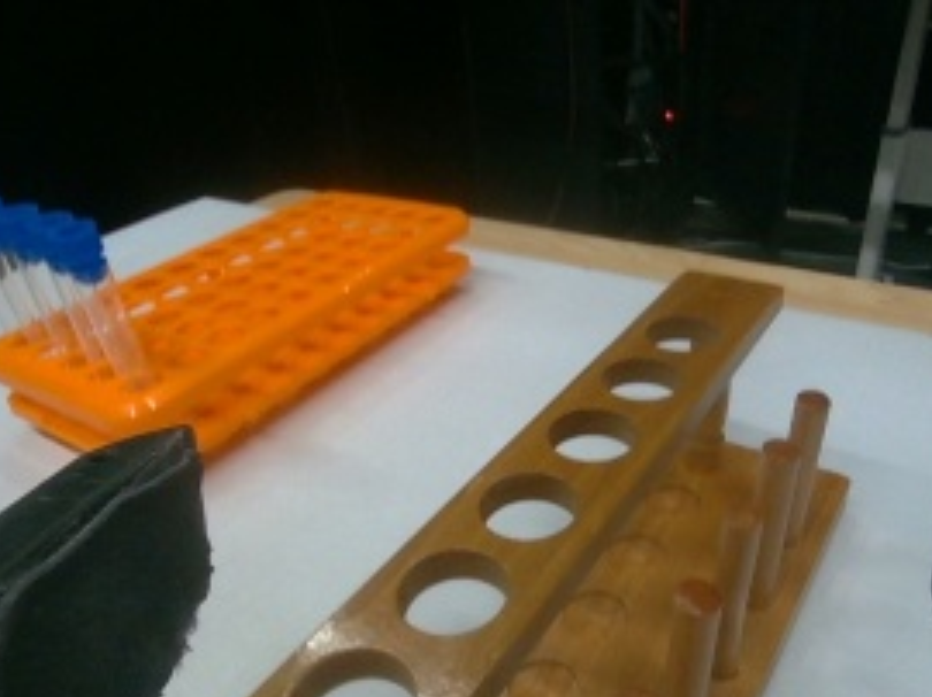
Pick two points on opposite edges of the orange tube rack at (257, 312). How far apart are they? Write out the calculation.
Actual span ~ 24.2 cm
Opposite edges: (36, 427), (463, 232)
Apparent span = sqrt((463 - 36)**2 + (427 - 232)**2) = 469 px
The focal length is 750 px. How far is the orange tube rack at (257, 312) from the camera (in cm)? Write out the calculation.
Distance = focal length * actual span / apparent span = 750 * 24.2 / 469 = 38.7 cm
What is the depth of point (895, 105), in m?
1.434
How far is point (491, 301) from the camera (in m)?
0.454
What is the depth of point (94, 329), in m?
0.288
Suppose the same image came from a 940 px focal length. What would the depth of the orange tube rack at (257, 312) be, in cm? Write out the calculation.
Distance = focal length * actual span / apparent span = 940 * 24.2 / 469 = 48.5 cm
